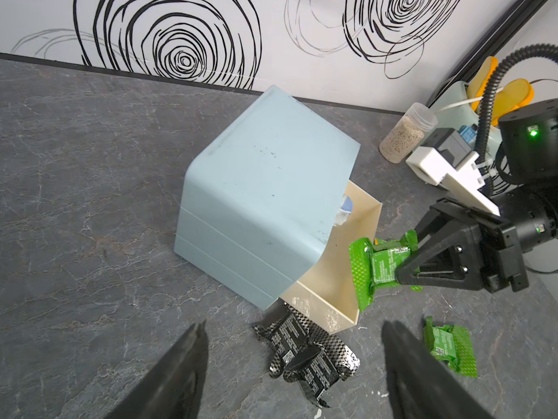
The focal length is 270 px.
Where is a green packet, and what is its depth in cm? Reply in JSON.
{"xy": [448, 339], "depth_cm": 40.7}
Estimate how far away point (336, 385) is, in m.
0.327
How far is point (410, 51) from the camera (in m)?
0.724
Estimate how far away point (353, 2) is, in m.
0.567
